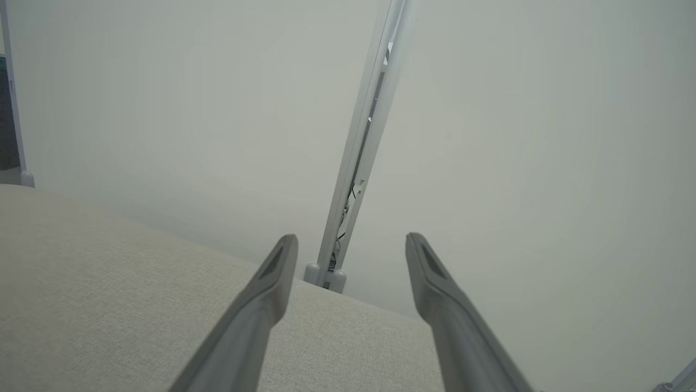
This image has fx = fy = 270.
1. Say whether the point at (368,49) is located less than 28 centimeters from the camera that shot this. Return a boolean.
False
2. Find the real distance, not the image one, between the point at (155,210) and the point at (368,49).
70.2 centimeters.
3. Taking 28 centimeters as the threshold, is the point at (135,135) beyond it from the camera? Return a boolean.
True
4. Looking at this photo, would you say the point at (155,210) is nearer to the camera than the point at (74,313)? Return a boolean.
False
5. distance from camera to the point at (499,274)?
65.0 centimeters.
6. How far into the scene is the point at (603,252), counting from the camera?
58.7 centimeters.
